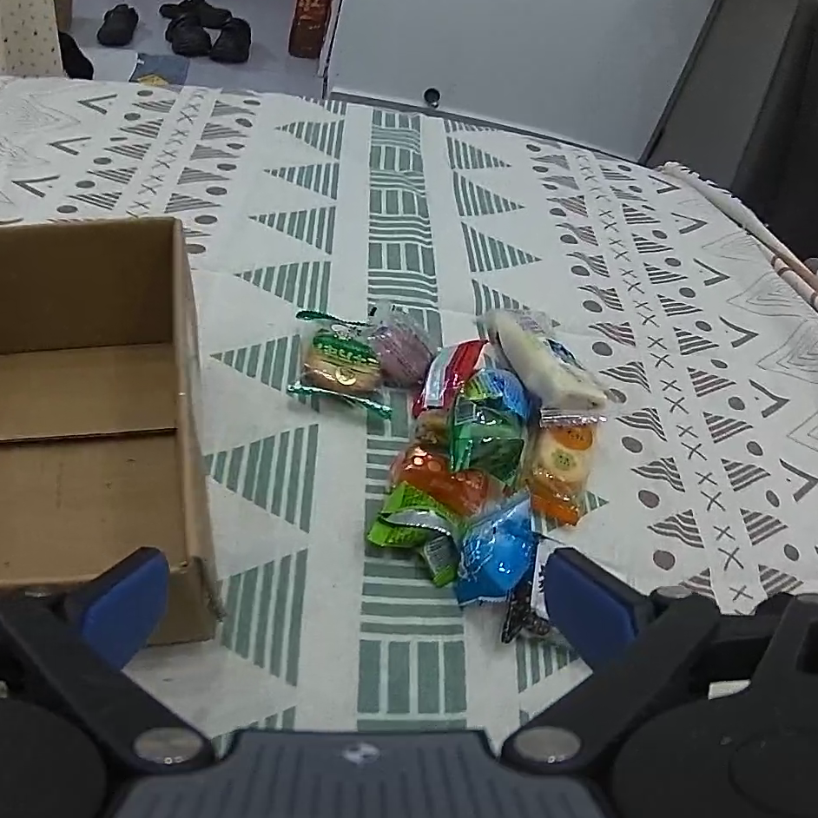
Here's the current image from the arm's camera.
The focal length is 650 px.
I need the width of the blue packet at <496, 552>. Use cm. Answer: 3.9 centimeters
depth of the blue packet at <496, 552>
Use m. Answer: 0.295 meters
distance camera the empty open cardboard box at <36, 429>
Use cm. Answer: 31.9 centimeters
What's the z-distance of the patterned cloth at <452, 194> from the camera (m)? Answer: 0.569 meters
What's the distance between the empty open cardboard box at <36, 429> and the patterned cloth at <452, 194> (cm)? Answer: 41.5 centimeters
